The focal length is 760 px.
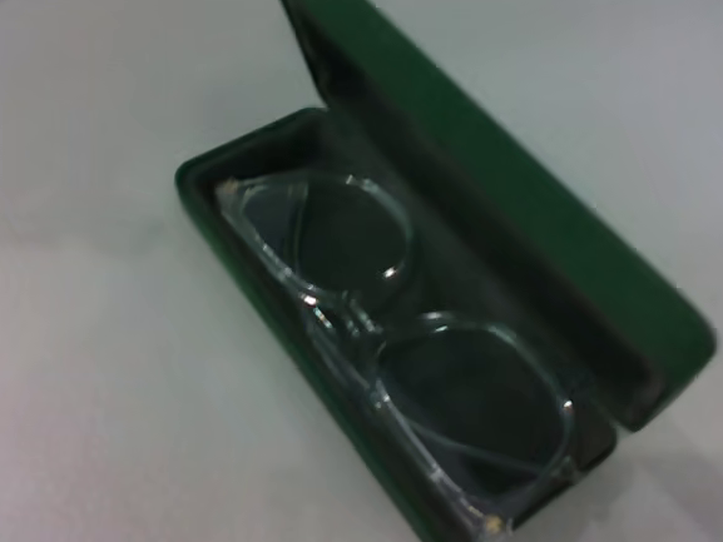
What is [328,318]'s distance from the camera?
0.239 meters

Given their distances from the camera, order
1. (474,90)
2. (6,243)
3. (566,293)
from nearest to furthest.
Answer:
(566,293) < (6,243) < (474,90)

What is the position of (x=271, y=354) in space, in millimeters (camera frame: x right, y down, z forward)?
(-29, 27, 247)

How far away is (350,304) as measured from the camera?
0.796 ft

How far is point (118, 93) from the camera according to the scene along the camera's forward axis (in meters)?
0.305

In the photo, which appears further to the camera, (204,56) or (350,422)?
(204,56)

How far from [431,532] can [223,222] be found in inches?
4.74

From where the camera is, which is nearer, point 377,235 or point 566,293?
point 566,293

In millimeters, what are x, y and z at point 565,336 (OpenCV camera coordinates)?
(56, 18, 210)

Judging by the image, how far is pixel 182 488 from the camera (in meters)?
0.224

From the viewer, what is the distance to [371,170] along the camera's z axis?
268 millimetres

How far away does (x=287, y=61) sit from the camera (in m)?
0.319

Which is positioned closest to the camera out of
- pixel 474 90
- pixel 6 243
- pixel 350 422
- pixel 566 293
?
pixel 566 293

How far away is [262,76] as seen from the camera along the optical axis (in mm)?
314

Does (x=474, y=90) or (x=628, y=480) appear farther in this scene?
(x=474, y=90)

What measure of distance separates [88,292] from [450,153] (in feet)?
0.440

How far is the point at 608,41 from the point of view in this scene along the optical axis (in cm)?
33.6

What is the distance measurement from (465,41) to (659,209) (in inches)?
4.35

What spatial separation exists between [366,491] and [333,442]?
0.058ft

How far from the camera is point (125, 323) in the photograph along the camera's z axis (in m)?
0.251

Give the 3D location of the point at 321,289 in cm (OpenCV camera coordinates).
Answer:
(-1.3, 0.6, 24.5)

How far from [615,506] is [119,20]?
10.70 inches
